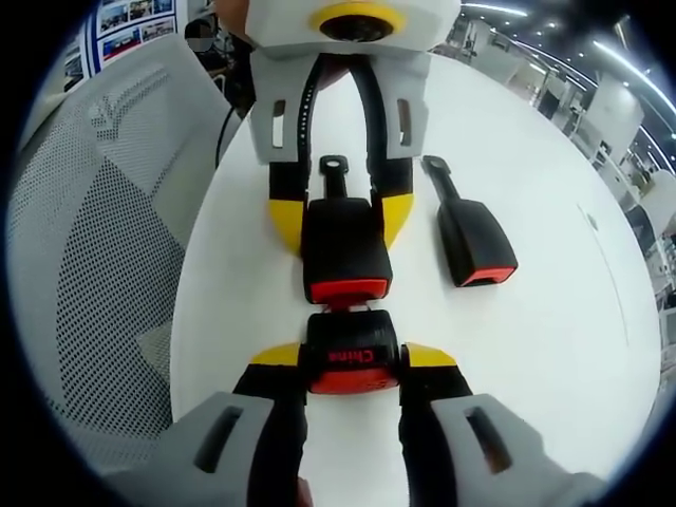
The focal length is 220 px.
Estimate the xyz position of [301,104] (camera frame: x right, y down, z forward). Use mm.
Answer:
(-20, -72, 88)

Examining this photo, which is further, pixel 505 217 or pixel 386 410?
pixel 505 217

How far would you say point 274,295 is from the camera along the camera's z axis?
144 mm

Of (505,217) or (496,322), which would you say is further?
(505,217)

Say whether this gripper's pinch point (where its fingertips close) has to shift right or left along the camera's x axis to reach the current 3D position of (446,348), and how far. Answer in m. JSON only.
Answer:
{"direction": "right", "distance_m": 0.065}

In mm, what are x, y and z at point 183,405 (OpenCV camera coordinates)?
(-108, 100, 95)

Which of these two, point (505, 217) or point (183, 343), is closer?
point (183, 343)

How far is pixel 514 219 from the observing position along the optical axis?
20.2 centimetres

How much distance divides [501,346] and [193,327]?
0.227 metres

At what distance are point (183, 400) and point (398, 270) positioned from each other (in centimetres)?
18.2

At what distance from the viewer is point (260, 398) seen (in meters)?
0.060

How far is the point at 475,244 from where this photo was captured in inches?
5.58

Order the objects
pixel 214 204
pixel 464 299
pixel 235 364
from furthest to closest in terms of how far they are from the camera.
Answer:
pixel 214 204
pixel 464 299
pixel 235 364

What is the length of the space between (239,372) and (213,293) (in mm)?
60

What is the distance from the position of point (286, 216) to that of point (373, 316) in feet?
0.245

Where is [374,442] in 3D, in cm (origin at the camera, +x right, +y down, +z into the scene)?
(1.8, 11.1, 9.8)

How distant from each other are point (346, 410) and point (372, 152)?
5.93 inches

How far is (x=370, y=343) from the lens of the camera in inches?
4.36

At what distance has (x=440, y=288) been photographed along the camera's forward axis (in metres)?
0.154

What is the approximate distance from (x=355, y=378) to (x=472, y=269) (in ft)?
0.333

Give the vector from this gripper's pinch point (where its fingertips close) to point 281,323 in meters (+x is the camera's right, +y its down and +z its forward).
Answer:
(-0.044, -0.018, 0.009)

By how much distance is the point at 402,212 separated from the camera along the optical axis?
0.460 feet

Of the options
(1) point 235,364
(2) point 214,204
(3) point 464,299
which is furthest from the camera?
(2) point 214,204

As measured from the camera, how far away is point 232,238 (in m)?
0.167

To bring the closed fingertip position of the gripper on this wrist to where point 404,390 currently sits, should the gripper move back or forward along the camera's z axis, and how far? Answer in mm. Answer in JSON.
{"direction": "back", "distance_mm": 44}

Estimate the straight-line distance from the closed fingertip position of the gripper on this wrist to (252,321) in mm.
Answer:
67

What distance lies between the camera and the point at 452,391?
6.4cm
